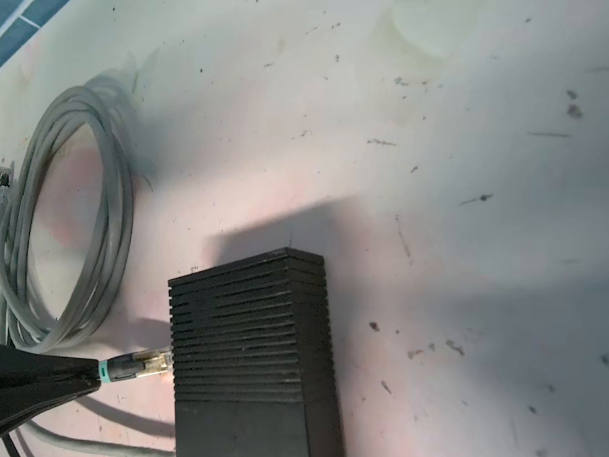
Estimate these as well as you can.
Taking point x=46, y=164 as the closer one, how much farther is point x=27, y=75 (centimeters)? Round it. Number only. 6
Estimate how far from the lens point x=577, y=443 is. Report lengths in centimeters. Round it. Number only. 11
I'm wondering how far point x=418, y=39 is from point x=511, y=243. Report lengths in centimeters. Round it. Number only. 8
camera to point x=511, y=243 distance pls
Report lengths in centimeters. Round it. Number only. 13
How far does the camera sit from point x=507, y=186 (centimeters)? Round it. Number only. 13
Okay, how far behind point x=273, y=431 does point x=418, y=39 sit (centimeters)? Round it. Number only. 3
